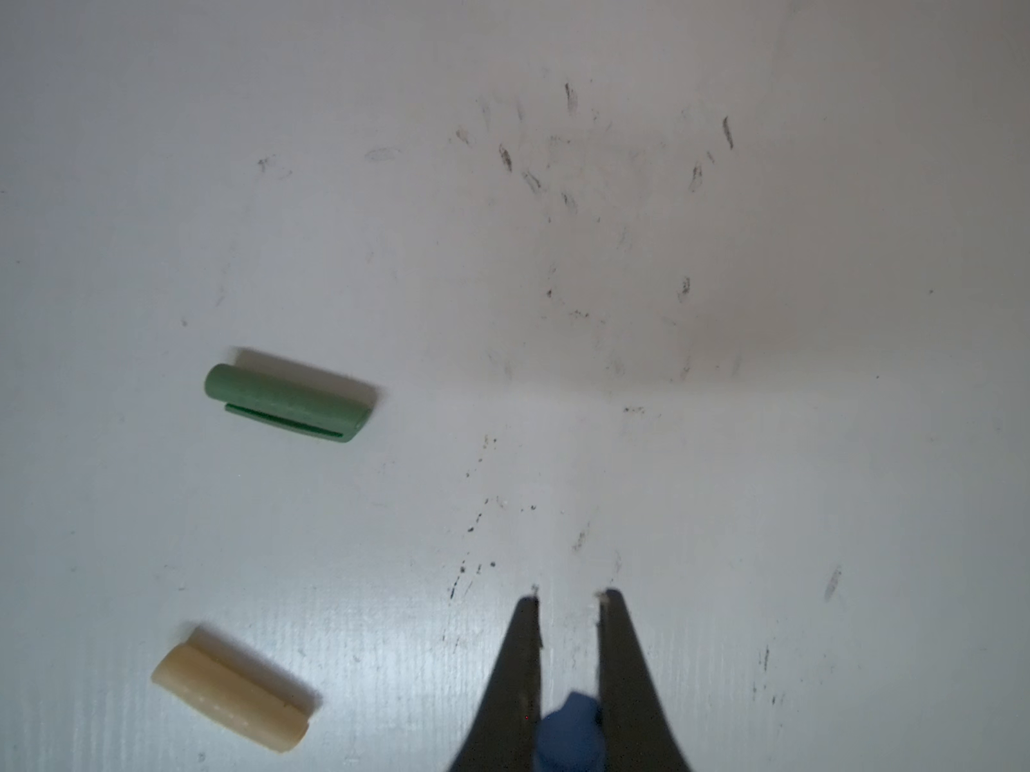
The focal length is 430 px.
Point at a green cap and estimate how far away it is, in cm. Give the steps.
Position in the image: (290, 406)
Opposite edges: (205, 380), (361, 427)
Size in the image = sqrt((361 - 205)^2 + (427 - 380)^2) = 163 px
Actual size: about 5.9 cm
Depth = focal length * actual size / size in the image = 430 * 5.9 / 163 = 15.6 cm
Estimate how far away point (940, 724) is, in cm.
20.2
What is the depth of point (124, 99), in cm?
16.8
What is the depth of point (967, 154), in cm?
20.2
